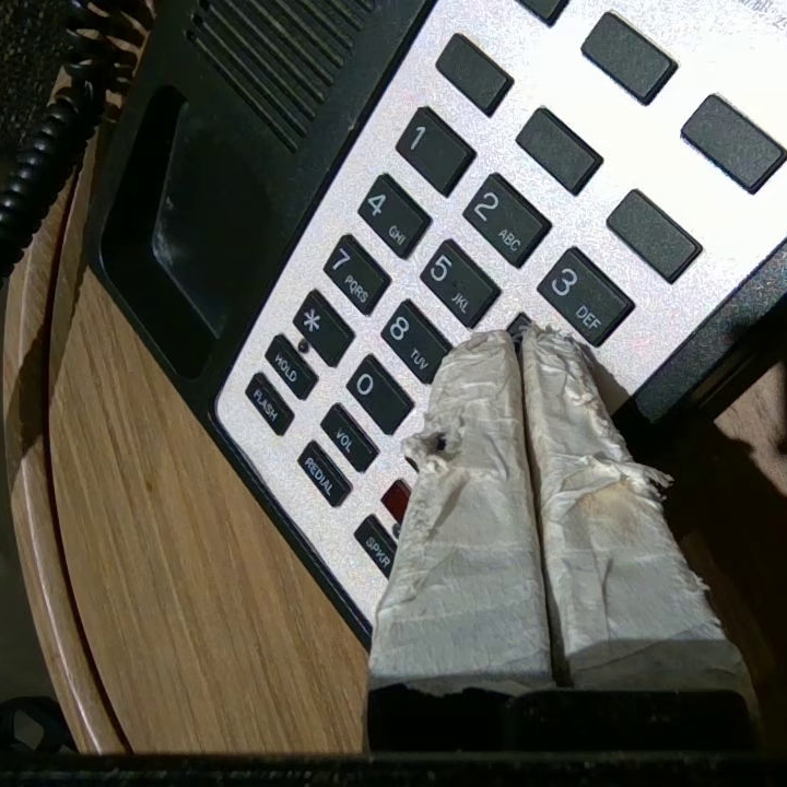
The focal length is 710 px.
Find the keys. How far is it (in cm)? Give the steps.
Position in the image: (454, 279)
Opposite edges: (433, 257), (486, 311)
Apparent size = √((486 - 433)² + (311 - 257)²) = 76 px
Real size ≈ 1.5 cm
Depth = focal length × real size / apparent size = 710 × 1.5 / 76 = 14.0 cm
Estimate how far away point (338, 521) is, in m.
0.163
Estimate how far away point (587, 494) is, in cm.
8.8
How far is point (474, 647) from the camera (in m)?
0.072
